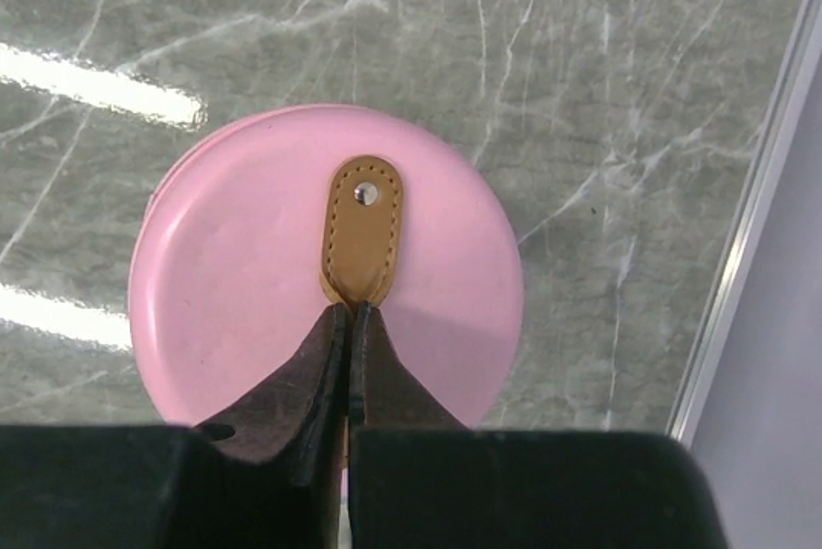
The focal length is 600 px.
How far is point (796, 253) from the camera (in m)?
0.37
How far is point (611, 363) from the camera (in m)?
0.37
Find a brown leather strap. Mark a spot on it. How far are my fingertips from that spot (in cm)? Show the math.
Where the fingertips would meet: at (351, 319), depth ≈ 14.9 cm
Brown leather strap: at (359, 246), depth ≈ 15.1 cm
Ahead = object depth - fingertip depth = 15.1 - 14.9 = 0.2 cm
Right of the fingertips ≈ 0.2 cm
Down from the fingertips ≈ -1.8 cm
Straight-line distance = √(ahead² + right² + down²) = √(0.2² + 0.2² + (-1.8)²) = 1.8 cm
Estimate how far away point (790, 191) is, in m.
0.37
